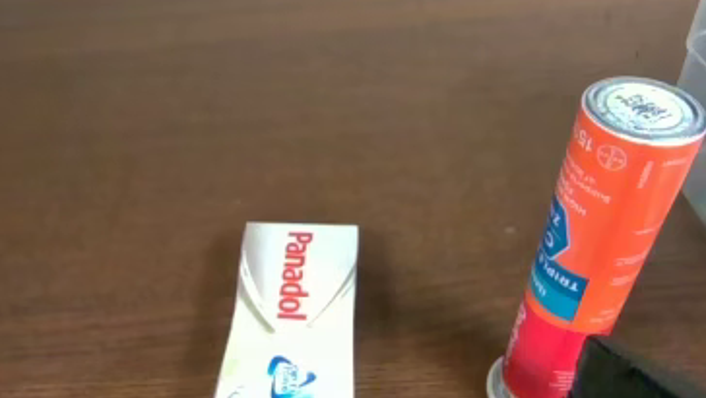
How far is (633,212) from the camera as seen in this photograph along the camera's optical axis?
16.6 centimetres

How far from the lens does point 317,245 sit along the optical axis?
270mm

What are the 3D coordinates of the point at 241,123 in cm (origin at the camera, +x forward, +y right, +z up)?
(38.3, -7.0, 4.7)

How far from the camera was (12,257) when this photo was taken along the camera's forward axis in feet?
0.991

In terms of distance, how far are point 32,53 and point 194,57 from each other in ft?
0.431

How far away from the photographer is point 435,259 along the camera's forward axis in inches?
12.00

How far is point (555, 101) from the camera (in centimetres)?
39.6

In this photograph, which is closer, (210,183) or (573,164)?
(573,164)

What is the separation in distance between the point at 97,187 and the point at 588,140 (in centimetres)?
26.8

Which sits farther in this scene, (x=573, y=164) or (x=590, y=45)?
(x=590, y=45)

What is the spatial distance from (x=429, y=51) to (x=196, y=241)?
223 millimetres

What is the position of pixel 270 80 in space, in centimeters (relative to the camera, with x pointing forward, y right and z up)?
(41.8, -5.6, 8.0)

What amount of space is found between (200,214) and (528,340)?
176 millimetres

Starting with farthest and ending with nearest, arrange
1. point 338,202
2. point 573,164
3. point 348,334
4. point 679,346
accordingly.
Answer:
1. point 338,202
2. point 679,346
3. point 348,334
4. point 573,164

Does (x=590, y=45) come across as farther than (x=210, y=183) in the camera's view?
Yes

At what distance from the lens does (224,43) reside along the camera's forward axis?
1.489 feet

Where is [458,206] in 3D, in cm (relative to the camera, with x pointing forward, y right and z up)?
(33.1, 5.2, -0.3)

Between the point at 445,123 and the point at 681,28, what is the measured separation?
0.671 ft

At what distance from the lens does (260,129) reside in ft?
1.240

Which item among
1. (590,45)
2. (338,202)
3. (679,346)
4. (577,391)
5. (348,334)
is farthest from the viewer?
(590,45)

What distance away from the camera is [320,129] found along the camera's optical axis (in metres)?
0.378

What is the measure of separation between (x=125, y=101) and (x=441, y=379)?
10.55 inches

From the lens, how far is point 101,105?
39.7 centimetres
